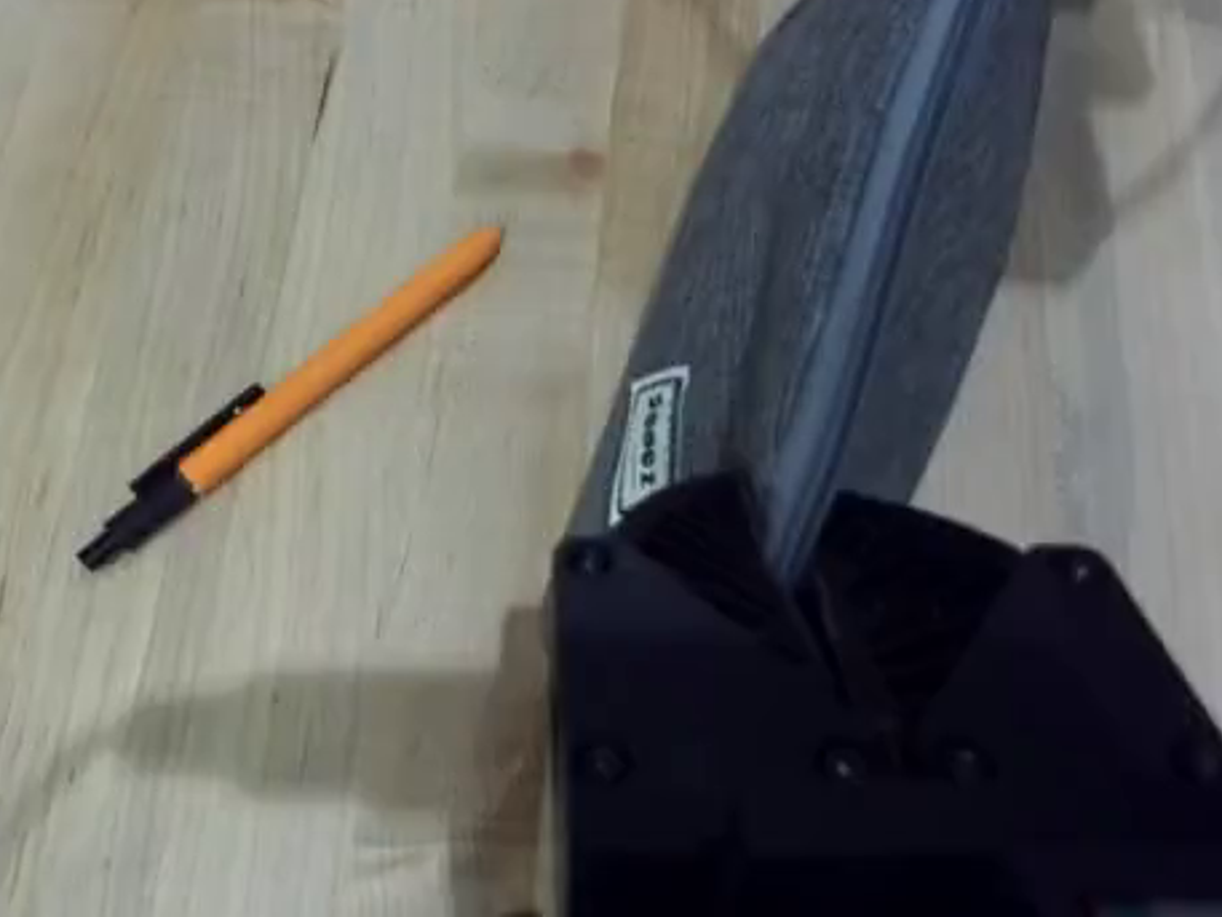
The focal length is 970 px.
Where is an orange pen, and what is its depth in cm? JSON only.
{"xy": [236, 434], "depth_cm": 26.1}
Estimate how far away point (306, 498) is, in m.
0.266
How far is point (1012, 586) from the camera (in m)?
0.134
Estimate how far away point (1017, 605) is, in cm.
13.1
